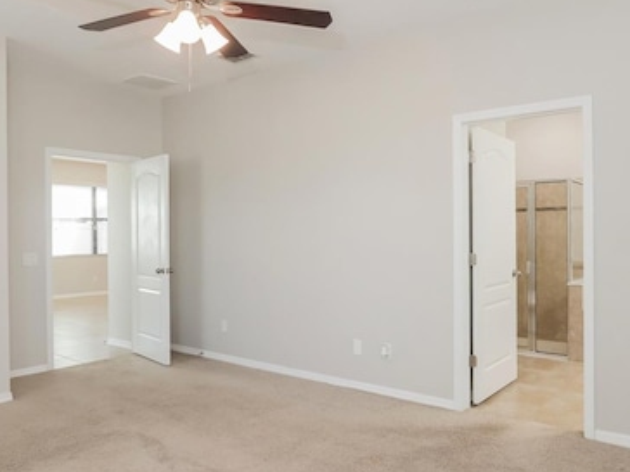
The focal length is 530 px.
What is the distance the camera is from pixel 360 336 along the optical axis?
4.49 metres

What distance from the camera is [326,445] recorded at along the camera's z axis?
331 centimetres

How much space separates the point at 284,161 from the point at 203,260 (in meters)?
1.59

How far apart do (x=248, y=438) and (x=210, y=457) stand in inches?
13.2

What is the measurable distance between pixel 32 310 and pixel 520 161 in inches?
215

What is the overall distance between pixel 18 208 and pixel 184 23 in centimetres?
352

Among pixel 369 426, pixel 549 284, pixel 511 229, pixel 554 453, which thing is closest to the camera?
pixel 554 453

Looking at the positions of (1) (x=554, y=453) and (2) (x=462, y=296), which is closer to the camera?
(1) (x=554, y=453)

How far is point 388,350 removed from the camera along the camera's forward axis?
429cm

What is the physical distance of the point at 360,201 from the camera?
14.7ft

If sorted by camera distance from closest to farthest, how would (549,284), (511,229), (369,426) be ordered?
(369,426) < (511,229) < (549,284)

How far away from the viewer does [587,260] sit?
3209mm

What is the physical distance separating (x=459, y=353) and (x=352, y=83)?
2.40 meters

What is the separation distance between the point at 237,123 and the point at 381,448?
142 inches

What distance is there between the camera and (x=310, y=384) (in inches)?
185

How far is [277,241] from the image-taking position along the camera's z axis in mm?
5186

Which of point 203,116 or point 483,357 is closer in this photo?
point 483,357

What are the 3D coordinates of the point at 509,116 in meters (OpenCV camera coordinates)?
(1.37, -0.84, 3.60)

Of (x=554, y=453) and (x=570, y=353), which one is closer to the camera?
(x=554, y=453)

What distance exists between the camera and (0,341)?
15.0ft

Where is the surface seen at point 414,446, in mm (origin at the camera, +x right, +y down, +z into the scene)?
(623, 1308, 3203)

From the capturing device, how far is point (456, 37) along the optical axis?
387 centimetres

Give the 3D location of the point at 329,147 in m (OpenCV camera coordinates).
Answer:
(0.15, -0.77, 4.73)
